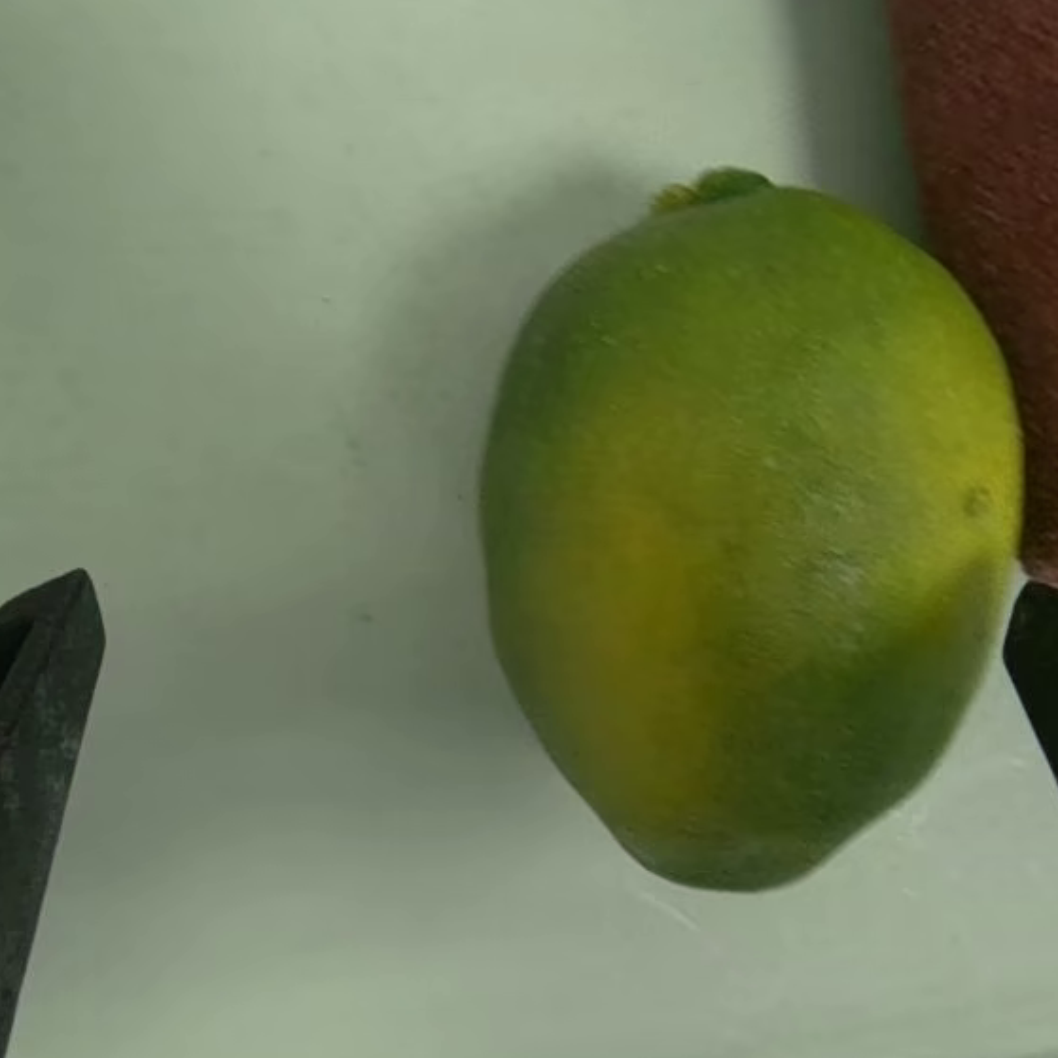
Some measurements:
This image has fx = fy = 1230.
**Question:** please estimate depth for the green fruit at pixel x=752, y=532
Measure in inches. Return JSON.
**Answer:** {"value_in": 4.9}

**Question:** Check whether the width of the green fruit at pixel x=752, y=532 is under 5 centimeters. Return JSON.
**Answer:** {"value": false}

